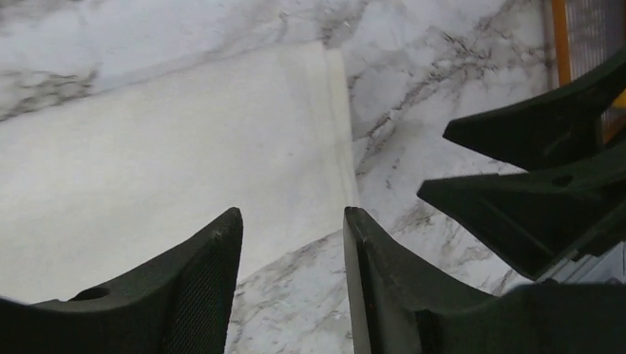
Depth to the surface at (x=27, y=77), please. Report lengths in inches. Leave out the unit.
9.0
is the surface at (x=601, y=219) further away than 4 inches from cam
yes
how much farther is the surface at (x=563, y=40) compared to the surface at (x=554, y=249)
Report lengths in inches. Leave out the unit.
9.2
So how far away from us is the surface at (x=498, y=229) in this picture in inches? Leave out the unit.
9.4
